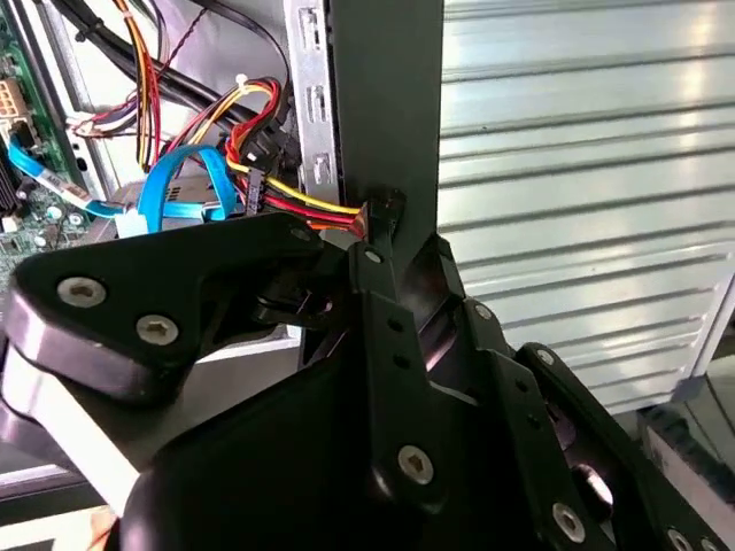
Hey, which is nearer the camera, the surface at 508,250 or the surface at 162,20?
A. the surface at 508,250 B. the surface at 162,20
B
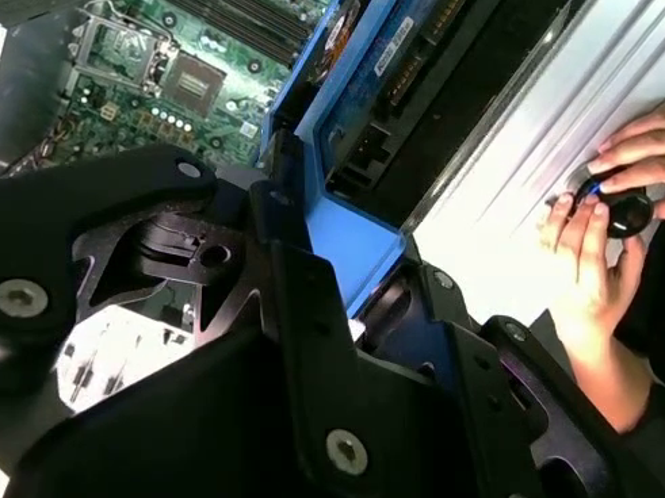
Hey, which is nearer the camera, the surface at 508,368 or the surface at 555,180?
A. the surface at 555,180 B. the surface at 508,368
B
